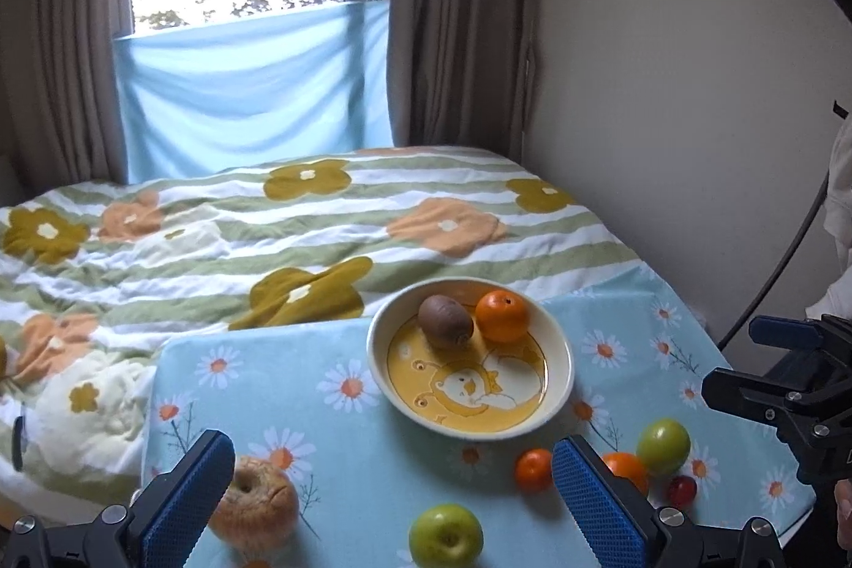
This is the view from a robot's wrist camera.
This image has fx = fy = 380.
Working up from the photo's lower edge, would the orange at pixel [502, 317] be met later than the wrinkled apple? Return JSON.
Answer:
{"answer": "yes"}
Trimming a strip off just one side edge, which side, right or left, would you crop to cut out the orange at pixel [502, 317] but keep the wrinkled apple? Return JSON.
Answer:
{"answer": "right"}
Suppose a radar at the camera lens pinged once. Would the echo off the wrinkled apple arrive after the echo off the kiwi? Return JSON.
Answer:
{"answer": "no"}
First claim: the wrinkled apple is closer to the camera than the orange at pixel [502, 317]. Second claim: the orange at pixel [502, 317] is closer to the camera than the wrinkled apple. Which should be accepted, the first claim or the second claim? Return JSON.
Answer:
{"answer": "the first claim"}
A vertical line sweeps across the photo from left to right. Which does it reach last, the wrinkled apple or the orange at pixel [502, 317]? Return JSON.
Answer:
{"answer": "the orange"}
